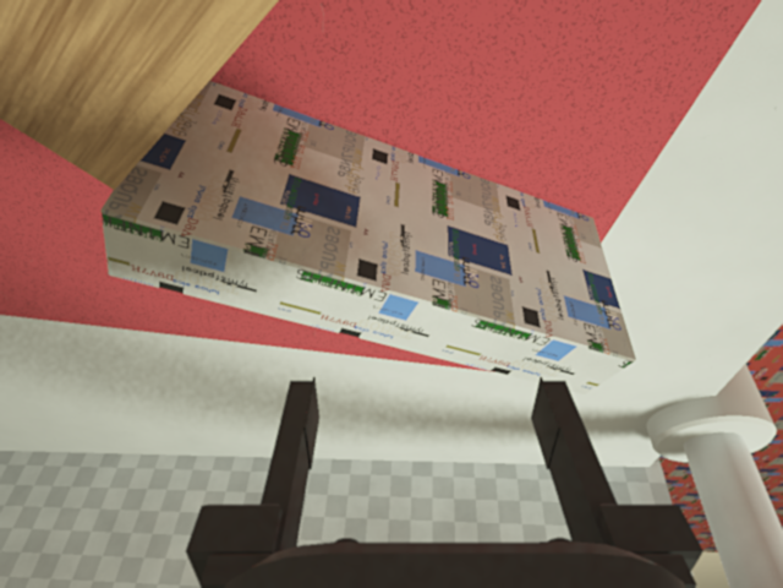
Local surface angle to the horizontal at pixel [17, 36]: 0 degrees
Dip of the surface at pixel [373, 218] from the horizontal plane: 90 degrees
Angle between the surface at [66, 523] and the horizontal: 90 degrees
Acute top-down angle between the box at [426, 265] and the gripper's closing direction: 21 degrees
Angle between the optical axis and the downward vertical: 51 degrees
